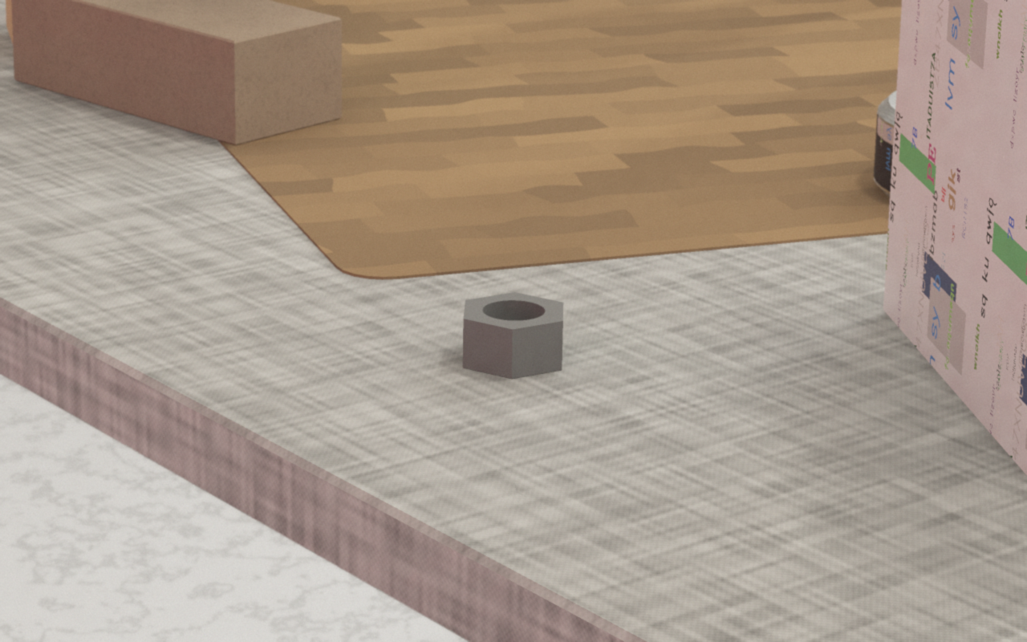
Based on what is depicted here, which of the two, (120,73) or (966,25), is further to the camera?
(120,73)

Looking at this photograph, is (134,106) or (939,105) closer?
(939,105)

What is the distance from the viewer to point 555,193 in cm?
116.6

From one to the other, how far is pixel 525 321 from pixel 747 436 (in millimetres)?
88

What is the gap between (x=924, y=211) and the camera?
99.3 centimetres

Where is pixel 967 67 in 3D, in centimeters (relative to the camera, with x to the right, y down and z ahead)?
(14.0, -7.9, 94.4)

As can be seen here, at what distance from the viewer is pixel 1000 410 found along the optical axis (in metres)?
0.93

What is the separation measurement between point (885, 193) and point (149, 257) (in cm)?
28.7

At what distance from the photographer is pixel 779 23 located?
1434 millimetres

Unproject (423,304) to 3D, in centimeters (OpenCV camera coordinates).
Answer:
(-3.1, -0.6, 104.3)

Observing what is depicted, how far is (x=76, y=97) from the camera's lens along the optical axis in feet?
4.21

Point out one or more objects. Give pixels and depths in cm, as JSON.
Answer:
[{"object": "nut", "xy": [513, 335], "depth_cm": 97.0}]

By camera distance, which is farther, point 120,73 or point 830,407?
point 120,73

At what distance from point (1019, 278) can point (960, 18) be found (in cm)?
9.4

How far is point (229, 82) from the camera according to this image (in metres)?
1.21

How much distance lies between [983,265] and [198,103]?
0.41 meters

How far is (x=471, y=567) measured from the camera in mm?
846

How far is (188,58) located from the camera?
4.027ft
